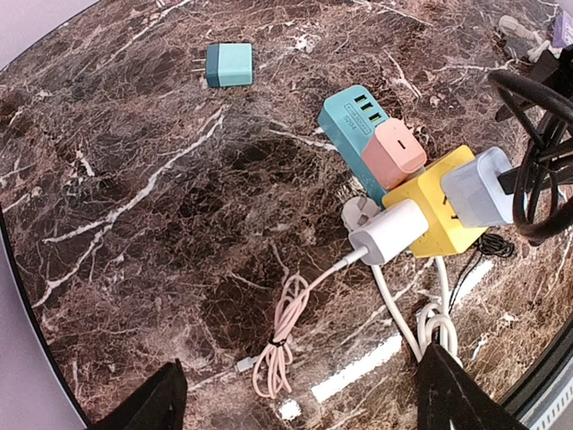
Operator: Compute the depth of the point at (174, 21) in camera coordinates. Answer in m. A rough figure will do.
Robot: 0.30 m.
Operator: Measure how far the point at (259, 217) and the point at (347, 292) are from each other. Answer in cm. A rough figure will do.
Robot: 10 cm.
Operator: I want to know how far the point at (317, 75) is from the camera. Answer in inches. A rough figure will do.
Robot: 12 in.
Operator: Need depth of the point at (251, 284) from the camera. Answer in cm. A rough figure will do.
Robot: 26 cm.
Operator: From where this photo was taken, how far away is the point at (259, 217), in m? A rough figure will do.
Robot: 0.27 m.
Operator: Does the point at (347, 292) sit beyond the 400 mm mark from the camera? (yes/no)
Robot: No.
